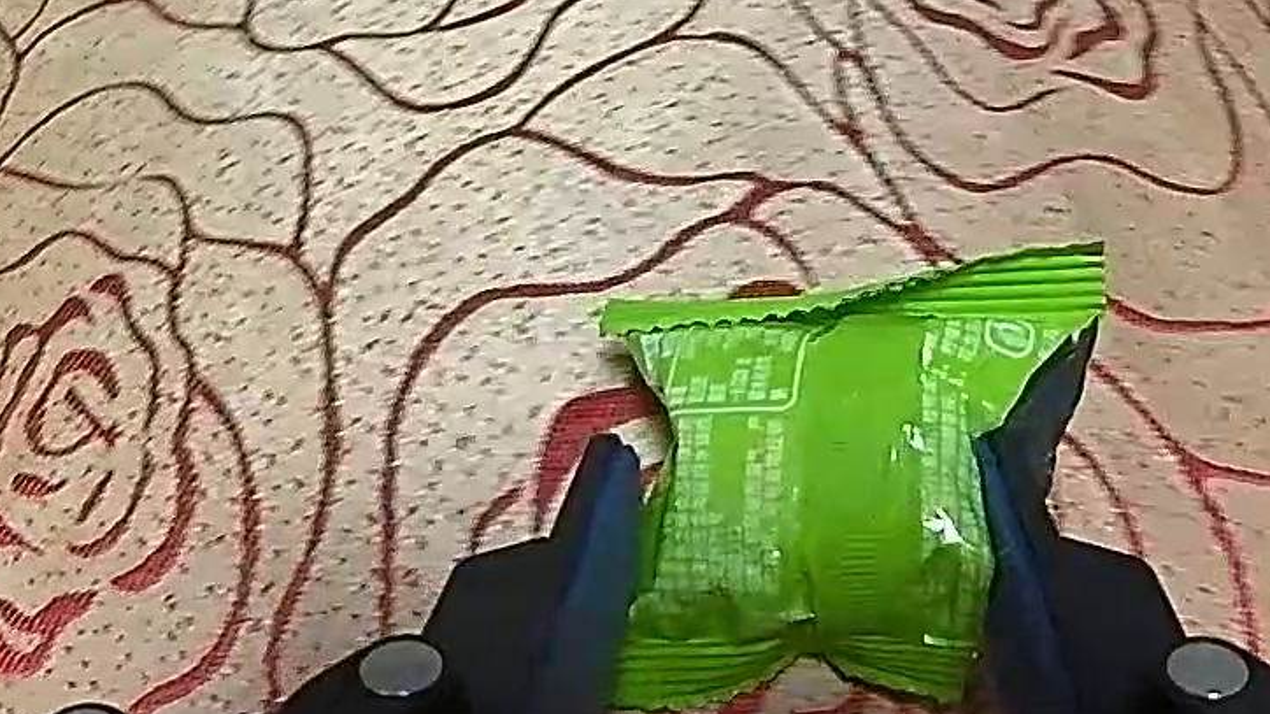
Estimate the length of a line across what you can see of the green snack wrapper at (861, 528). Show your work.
Actual size ≈ 4.8 cm
Edges: (851, 287), (868, 683)
Size in the image = √((868 - 851)² + (683 - 287)²) = 396 px
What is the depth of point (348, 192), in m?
0.16
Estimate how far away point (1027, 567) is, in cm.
9.5
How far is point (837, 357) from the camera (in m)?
0.12
